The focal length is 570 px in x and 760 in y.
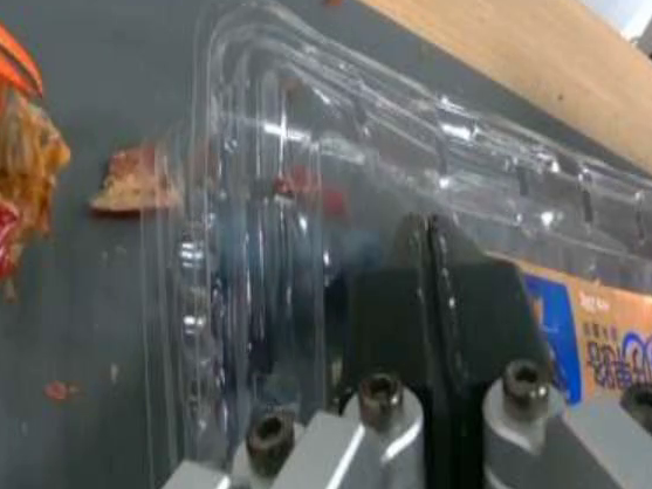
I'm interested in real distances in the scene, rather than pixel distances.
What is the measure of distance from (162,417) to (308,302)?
0.154 ft

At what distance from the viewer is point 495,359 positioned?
0.11 m

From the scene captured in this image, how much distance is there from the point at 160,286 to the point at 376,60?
0.507 ft

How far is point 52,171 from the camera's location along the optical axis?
0.12 m

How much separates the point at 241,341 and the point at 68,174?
5.2 cm

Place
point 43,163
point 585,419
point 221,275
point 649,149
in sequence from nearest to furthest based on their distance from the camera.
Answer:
point 585,419, point 43,163, point 221,275, point 649,149

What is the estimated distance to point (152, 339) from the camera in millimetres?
136

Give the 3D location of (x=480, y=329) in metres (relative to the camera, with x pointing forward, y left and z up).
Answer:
(0.116, -0.032, -0.013)

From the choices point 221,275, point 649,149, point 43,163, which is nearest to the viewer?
point 43,163

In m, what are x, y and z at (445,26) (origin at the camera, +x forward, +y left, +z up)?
(0.338, -0.073, 0.100)

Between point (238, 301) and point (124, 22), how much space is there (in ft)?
0.27

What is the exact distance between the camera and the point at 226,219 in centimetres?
16.2

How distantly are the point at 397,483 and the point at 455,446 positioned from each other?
0.60 inches

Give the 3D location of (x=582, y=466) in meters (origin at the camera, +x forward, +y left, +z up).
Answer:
(0.080, -0.037, -0.024)

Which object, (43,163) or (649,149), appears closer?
(43,163)

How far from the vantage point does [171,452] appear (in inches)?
4.98

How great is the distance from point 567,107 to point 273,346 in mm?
321

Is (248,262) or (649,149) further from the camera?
(649,149)

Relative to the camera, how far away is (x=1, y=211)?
10.8cm

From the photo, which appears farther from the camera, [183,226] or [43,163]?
[183,226]

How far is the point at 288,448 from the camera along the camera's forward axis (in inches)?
3.73

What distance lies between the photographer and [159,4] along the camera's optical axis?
7.77 inches

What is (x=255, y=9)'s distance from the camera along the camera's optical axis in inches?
8.92
